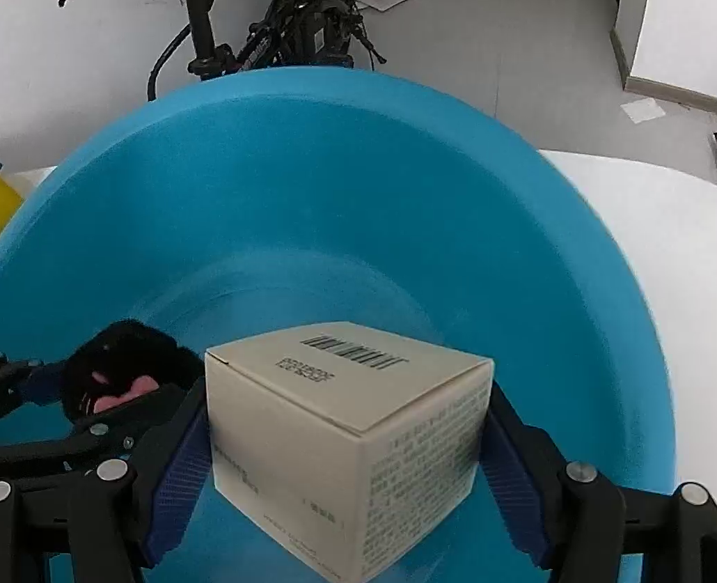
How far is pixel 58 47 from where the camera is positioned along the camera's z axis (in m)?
0.62

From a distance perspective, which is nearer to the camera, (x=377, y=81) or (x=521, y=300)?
(x=521, y=300)

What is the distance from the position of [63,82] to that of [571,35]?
1639mm

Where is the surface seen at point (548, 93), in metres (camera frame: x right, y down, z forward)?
(0.615, -0.624, 1.170)

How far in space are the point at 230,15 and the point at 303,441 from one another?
141.7 cm

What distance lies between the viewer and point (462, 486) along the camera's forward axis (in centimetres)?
9.8

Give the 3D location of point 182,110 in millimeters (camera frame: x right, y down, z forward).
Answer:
(-92, -95, 197)

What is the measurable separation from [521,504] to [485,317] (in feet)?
0.33

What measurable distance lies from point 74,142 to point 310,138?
0.84 m

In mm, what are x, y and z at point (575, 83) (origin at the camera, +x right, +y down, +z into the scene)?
(728, -679, 1167)

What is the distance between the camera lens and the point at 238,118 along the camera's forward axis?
198 mm

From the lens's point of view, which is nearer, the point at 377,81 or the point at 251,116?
the point at 377,81

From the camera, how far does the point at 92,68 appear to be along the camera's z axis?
723 mm

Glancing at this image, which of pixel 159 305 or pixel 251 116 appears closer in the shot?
pixel 251 116

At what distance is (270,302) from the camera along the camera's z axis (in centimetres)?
24.0

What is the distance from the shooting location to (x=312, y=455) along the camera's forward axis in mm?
72

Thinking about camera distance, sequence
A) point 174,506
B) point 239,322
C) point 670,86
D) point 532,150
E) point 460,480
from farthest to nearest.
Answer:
point 670,86
point 239,322
point 532,150
point 460,480
point 174,506

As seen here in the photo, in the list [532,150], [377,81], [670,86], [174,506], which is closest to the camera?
[174,506]

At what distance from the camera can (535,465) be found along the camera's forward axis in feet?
0.25

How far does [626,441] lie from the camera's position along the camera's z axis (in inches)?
3.83

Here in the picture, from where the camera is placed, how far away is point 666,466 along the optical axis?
0.09 meters

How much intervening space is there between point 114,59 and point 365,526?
1.07 meters

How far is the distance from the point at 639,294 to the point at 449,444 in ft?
0.26
